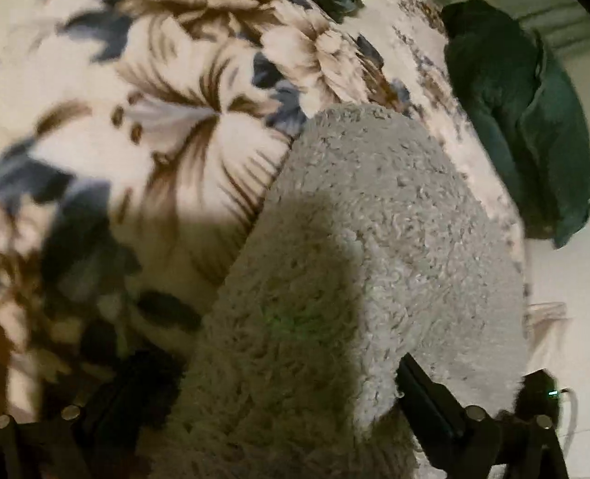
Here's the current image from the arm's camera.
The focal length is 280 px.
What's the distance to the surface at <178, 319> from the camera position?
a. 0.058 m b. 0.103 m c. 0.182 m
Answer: b
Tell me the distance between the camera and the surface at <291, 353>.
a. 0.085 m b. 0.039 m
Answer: a
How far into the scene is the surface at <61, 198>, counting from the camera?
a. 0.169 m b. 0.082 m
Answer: b
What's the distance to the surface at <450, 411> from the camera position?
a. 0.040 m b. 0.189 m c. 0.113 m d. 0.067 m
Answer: d
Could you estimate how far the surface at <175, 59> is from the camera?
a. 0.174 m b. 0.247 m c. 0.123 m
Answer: c
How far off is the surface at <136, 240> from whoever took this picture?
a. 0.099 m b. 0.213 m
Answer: a
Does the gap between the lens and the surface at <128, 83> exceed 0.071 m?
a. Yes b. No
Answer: a
